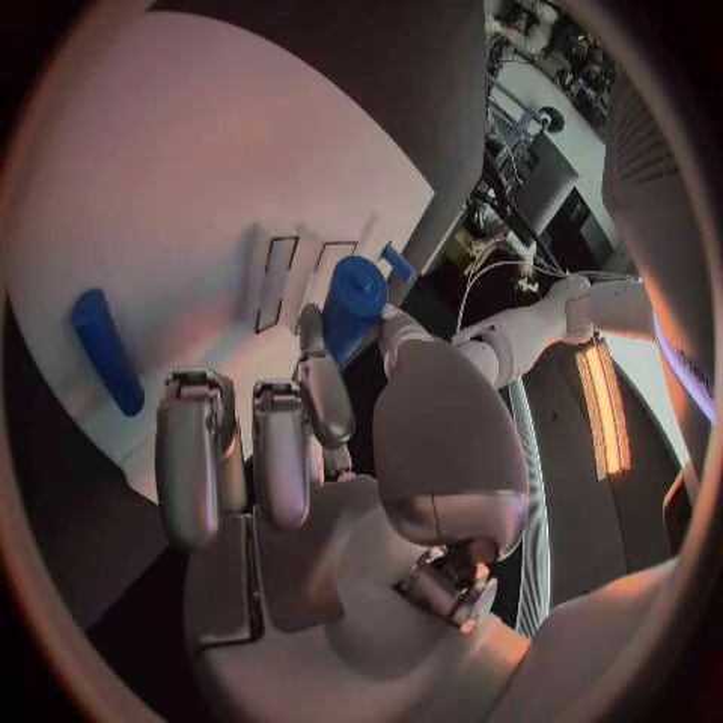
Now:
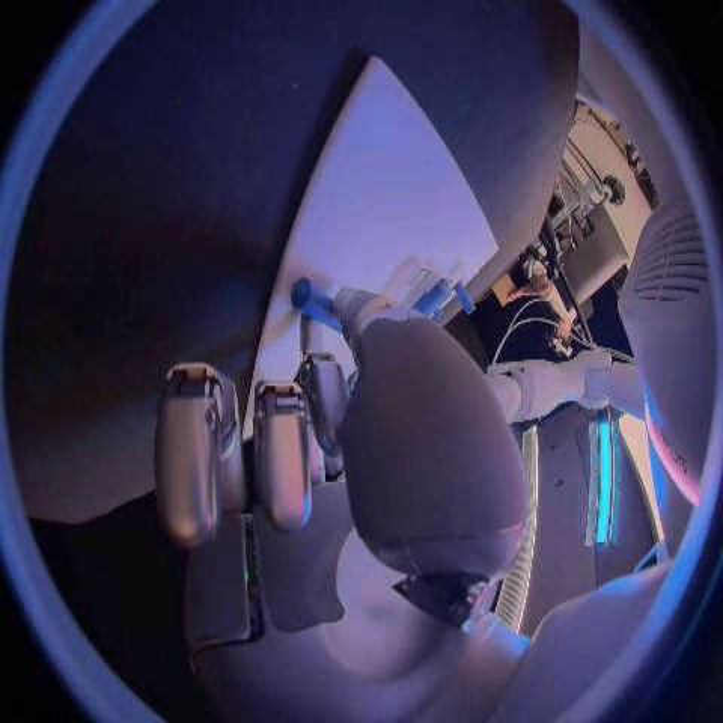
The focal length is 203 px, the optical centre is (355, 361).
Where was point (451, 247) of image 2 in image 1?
[342, 194]
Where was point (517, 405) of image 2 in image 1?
[496, 370]
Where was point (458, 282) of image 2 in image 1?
[388, 244]
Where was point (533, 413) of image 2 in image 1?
[516, 373]
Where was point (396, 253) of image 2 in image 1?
[216, 235]
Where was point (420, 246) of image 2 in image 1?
[265, 204]
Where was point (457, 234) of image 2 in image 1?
[341, 168]
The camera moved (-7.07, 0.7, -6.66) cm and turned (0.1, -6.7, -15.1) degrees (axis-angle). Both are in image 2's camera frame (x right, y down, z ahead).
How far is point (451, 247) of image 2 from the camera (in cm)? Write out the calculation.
Same point in image 1: (342, 194)
Lens distortion: too large to triangulate
Estimated depth: about 18.6 cm
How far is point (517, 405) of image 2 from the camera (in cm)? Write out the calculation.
Same point in image 1: (496, 370)
Lens distortion: too large to triangulate
Estimated depth: about 34.6 cm
